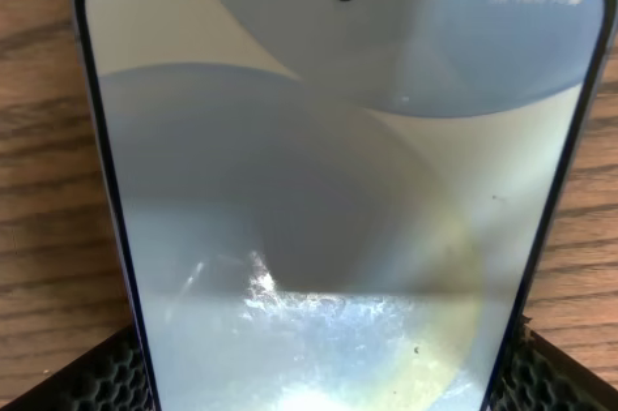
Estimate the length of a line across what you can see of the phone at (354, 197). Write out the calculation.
True size ≈ 7.2 cm
Opposite edges: (110, 197), (558, 197)
Apparent size = 558 − 110 = 448 px
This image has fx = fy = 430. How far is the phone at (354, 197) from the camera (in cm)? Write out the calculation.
Distance from the camera = focal length × true size / apparent size = 430 × 7.2 / 448 = 6.9 cm
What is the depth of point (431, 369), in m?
0.085
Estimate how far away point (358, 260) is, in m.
0.074
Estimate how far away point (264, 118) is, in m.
0.063
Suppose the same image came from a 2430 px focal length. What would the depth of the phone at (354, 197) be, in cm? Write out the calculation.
Distance from the camera = focal length × true size / apparent size = 2430 × 7.2 / 448 = 39.1 cm
